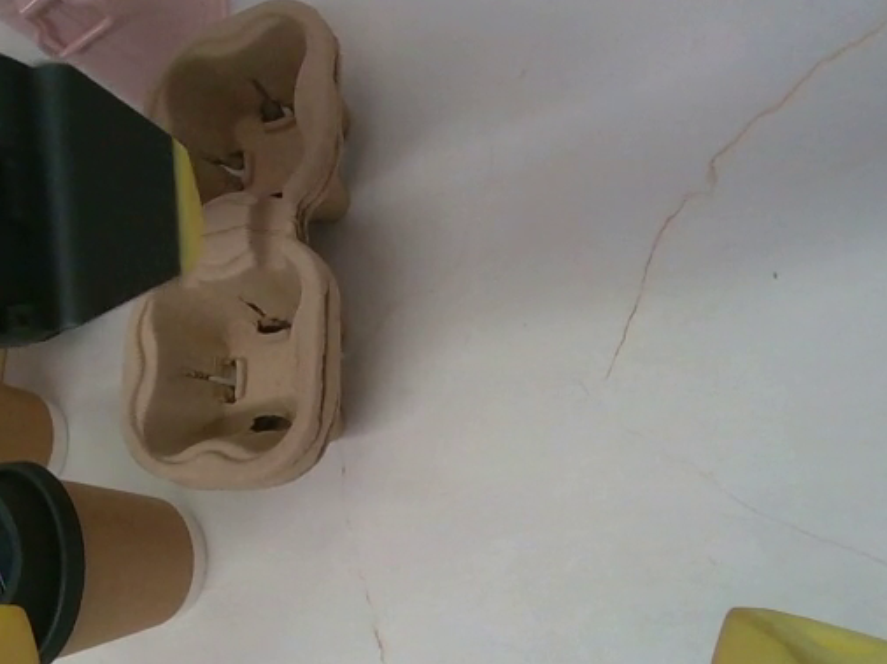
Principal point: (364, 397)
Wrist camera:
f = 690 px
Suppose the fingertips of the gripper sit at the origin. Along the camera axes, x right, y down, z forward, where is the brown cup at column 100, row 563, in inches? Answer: (-4.3, 1.4, 7.4)
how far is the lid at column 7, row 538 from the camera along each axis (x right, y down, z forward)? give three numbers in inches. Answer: (-5.4, 2.1, 10.4)
